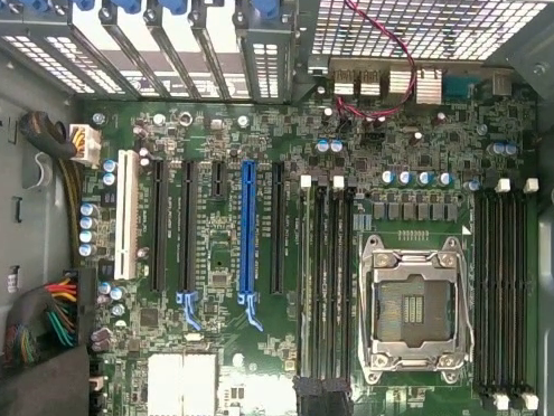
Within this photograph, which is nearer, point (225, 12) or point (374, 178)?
point (225, 12)

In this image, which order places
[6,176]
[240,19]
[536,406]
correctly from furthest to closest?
1. [536,406]
2. [6,176]
3. [240,19]

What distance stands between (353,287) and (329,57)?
0.511 feet

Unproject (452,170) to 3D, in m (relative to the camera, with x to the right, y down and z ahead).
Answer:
(0.127, -0.027, 0.314)

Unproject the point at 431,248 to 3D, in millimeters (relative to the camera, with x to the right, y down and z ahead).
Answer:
(110, 29, 309)

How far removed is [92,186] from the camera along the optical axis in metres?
0.315

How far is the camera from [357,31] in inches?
9.89

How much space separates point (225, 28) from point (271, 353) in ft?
0.685

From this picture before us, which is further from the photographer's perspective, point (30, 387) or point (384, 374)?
point (384, 374)

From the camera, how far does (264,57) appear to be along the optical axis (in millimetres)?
240

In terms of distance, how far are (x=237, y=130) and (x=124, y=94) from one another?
0.262ft

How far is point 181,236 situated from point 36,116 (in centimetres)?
11.2

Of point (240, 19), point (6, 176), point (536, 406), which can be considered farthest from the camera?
point (536, 406)

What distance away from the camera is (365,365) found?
0.299 meters

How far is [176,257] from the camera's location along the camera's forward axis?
310 millimetres

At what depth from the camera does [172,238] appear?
0.312 meters

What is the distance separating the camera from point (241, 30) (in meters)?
0.212

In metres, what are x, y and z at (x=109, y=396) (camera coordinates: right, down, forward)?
(-0.116, 0.131, 0.303)

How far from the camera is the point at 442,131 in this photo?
1.037 ft

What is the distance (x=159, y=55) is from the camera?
0.246 meters

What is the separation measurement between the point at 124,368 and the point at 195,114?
184 mm

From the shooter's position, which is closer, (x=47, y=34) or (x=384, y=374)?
(x=47, y=34)

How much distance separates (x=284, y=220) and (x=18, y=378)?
0.179m
